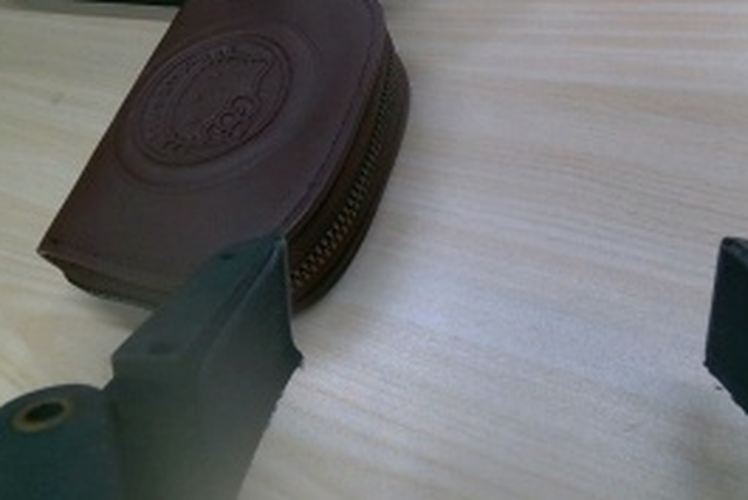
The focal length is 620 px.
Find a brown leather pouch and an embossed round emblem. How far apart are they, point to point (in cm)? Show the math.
Brown leather pouch: pixel (244, 153), depth ≈ 15.8 cm
Embossed round emblem: pixel (215, 94), depth ≈ 17.2 cm
Difference across the image ≈ 2.3 cm
Depth difference = 17.2 - 15.8 = 1.4 cm
Distance = √(difference across the image² + depth difference²) = √(2.3² + 1.4²) = 2.7 cm
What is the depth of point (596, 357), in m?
0.139
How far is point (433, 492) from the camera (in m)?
0.133
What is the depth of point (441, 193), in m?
0.170
